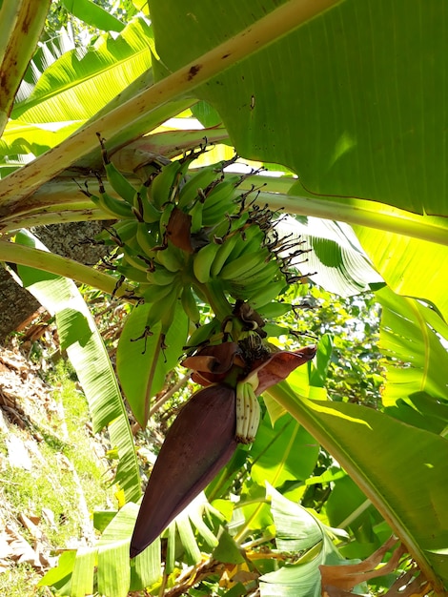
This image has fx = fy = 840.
narrower than 4.2 cm, the green banana at x=116, y=176? True or false?
Answer: True.
narrower than 20 cm, the banana bunch at x=193, y=241? True or false?
Answer: False.
narrower than 1.4 cm, the fruit stem at x=216, y=298? True or false?
Answer: False.
